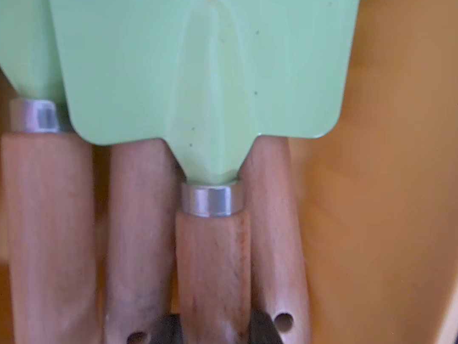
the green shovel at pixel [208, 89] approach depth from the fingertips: 0.3 inches
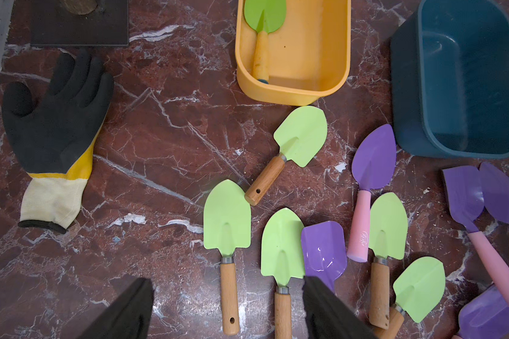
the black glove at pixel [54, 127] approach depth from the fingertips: 8.0 inches
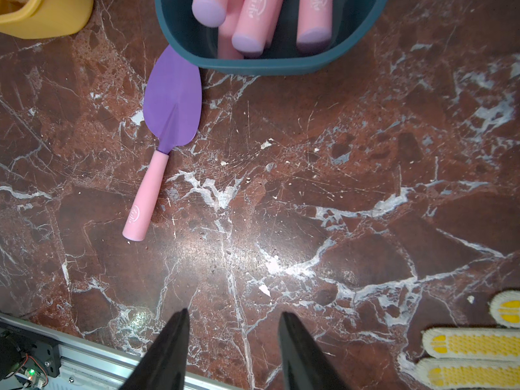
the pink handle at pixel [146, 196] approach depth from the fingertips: 6.4 inches
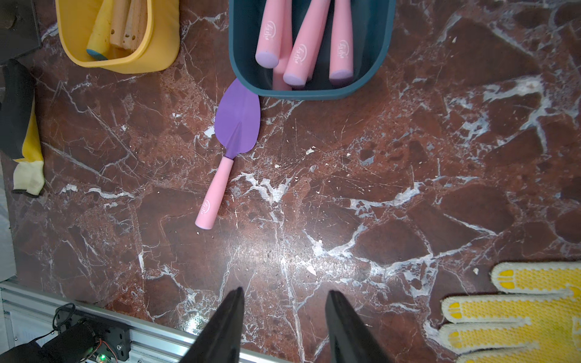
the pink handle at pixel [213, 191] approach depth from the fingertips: 7.7 inches
